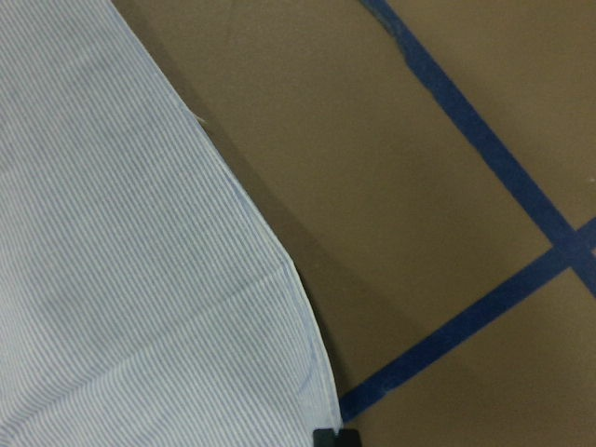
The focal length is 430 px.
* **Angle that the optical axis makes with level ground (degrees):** 81 deg
